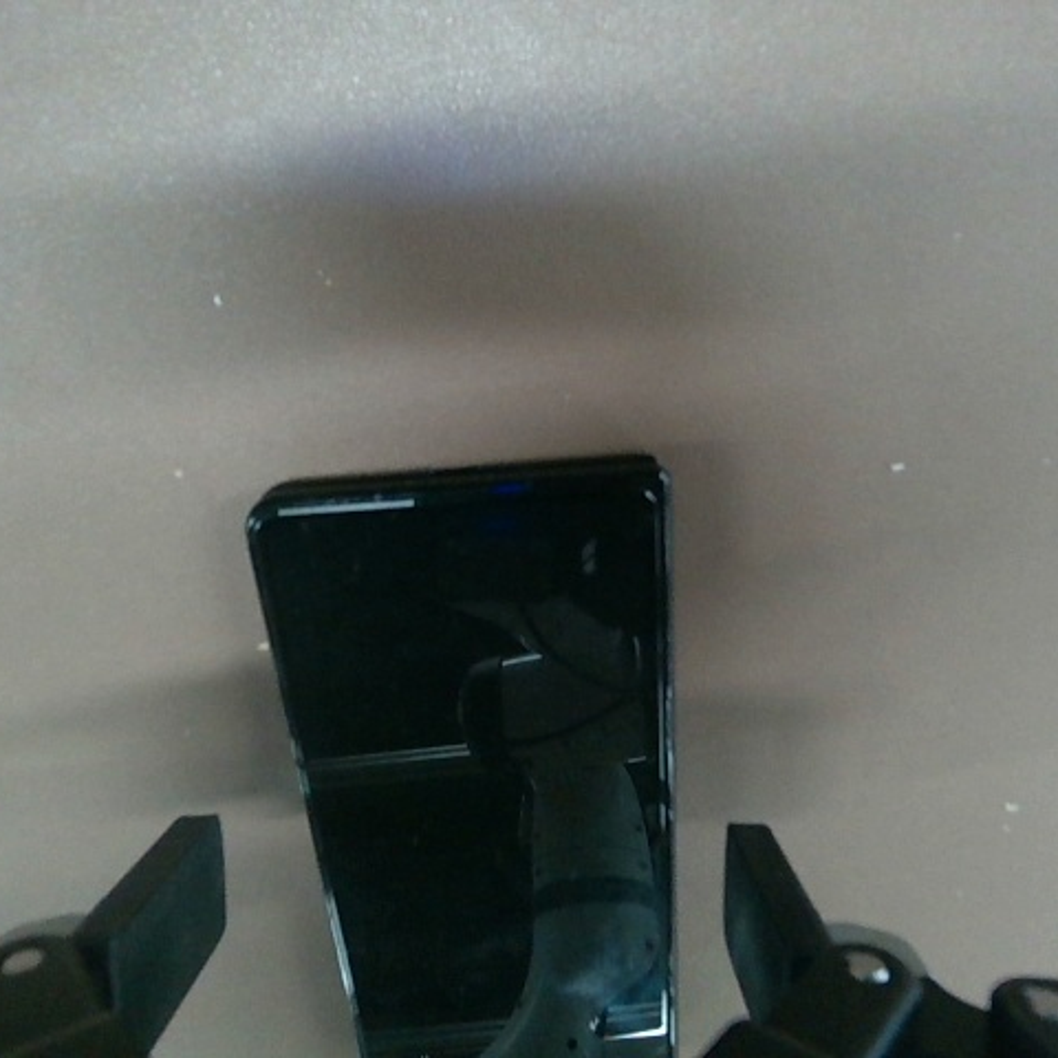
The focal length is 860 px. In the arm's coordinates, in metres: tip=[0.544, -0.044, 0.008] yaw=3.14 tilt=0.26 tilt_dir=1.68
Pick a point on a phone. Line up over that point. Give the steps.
Phone: at (470, 752)
Going straight down, the gripper lands at: (483, 827)
Gap right in the image ≈ -0.002 m
Gap up in the image ≈ 0.018 m
Image right, in the arm's axes = (cos(yaw), sin(yaw)) = (cos(3.14), sin(3.14)) = (-1.000, 0.002)
Image up, in the arm's axes = (-sin(yaw), cos(yaw)) = (-0.002, -1.000)
Move = gap right × image right + gap up × image up = -0.002 × (-1.000, 0.002) + 0.018 × (-0.002, -1.000) = (0.002, -0.018) m
New position = tip + move = (0.544, -0.044) + (0.002, -0.018) = (0.546, -0.062) m
Distance to move = √(0.002² + (-0.018)²) = 0.018 m
Lined up before the move (within 0.02 m)? 0.018 < 0.02, so yes
